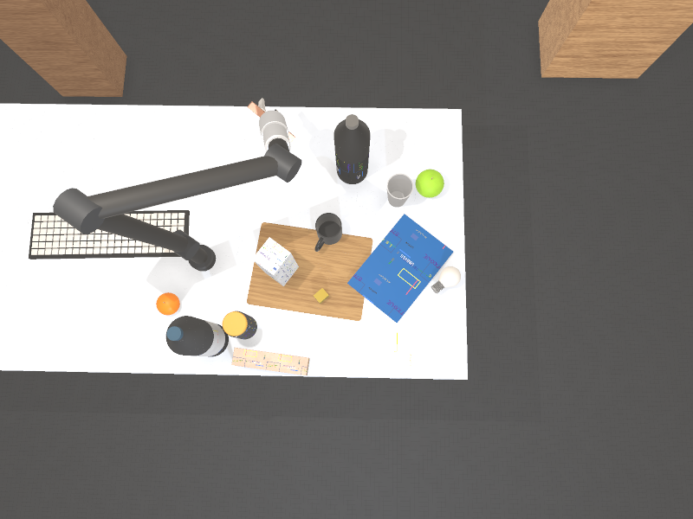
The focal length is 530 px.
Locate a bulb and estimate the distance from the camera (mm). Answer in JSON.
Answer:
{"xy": [447, 278], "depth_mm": 1399}

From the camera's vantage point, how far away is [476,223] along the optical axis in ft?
7.457

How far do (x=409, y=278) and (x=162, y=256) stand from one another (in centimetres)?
67.5

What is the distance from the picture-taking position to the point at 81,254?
1.460 m

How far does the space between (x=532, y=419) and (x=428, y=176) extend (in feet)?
3.974

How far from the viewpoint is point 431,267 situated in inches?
56.90

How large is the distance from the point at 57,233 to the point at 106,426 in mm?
1006

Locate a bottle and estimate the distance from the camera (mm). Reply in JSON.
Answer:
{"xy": [352, 150], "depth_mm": 1270}

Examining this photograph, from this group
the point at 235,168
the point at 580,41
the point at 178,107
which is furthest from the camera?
the point at 580,41

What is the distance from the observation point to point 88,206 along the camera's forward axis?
2.747 ft

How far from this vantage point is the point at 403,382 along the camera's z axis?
2150 millimetres

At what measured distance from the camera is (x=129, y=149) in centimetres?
153.2

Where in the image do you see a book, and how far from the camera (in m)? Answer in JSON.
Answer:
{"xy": [400, 268], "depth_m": 1.446}

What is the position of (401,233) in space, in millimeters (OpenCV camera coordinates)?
(151, -72, 1465)

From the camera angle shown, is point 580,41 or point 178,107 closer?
point 178,107

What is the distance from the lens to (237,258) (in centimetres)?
146.7

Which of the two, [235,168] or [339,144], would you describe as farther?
[339,144]

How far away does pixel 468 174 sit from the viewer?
7.597 feet

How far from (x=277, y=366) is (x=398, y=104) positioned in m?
1.457

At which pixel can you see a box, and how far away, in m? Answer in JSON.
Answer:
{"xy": [275, 261], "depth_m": 1.269}

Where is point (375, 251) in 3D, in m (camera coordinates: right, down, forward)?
(0.079, -0.022, 1.456)
